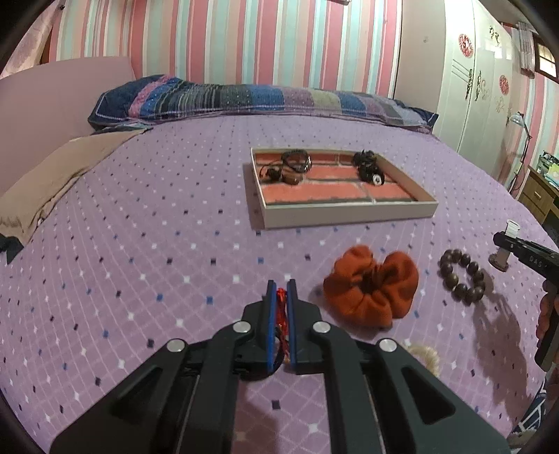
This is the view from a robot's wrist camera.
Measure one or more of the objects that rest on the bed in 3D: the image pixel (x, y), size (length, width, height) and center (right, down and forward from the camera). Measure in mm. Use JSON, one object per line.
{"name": "orange scrunchie", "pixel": [367, 292], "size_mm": [82, 60, 59], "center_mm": [83, 57, 180]}

